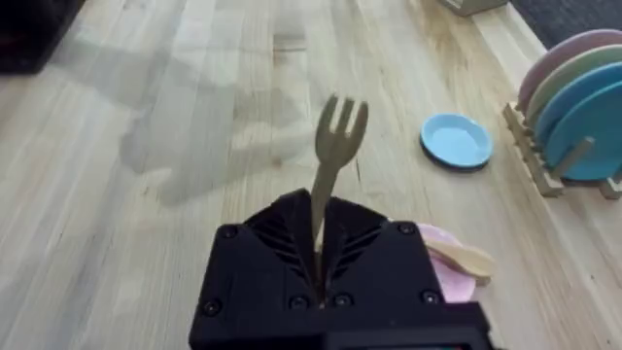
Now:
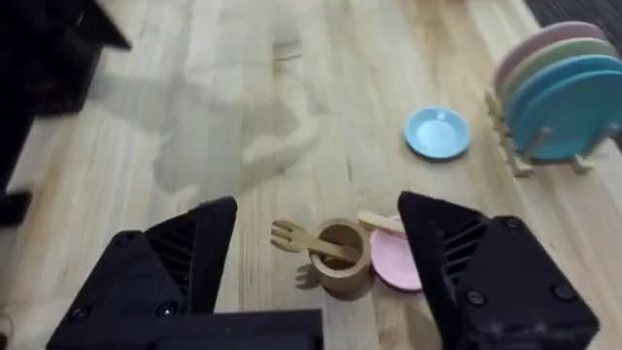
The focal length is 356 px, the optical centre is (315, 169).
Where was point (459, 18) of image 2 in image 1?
[469, 35]
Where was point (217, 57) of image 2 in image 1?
[211, 39]
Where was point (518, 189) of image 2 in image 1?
[547, 209]
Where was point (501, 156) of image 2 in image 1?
[525, 172]
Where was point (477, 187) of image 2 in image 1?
[501, 201]
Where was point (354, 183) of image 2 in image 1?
[362, 184]
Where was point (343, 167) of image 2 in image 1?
[350, 166]
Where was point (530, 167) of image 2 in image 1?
[561, 186]
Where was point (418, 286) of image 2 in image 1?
hidden
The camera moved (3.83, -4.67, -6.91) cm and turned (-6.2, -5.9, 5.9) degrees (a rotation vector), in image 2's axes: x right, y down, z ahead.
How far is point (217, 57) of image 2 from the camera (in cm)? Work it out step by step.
Match in image 1: (211, 39)
Lens distortion: small
Without the rotation = (211, 39) rotated by (6.2, 5.9, -5.9) degrees = (231, 8)
Disparity in y = 8 - 57 = -49 px
Pixels from centre = 8 - 169 = -161 px
Depth = (focal length * move down - pixels from centre * move ahead) / disparity = (356 * (-4.67) - (-161) * (-6.91)) / (-49) = (-1662.52 - 1112.51) / (-49) = -2775.03 / (-49) = 56.6 cm
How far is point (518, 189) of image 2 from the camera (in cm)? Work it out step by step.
Match in image 1: (547, 209)
Lens distortion: small
Without the rotation = (547, 209) rotated by (6.2, 5.9, -5.9) degrees = (604, 144)
Disparity in x = 604 - 518 = 86 px
Pixels from centre = 604 - 315 = 289 px
Depth = (focal length * move right - pixels from centre * move ahead) / disparity = (356 * 3.83 - 289 * (-6.91)) / 86 = (1363.48 - (-1996.99)) / 86 = 3360.47 / 86 = 39.1 cm
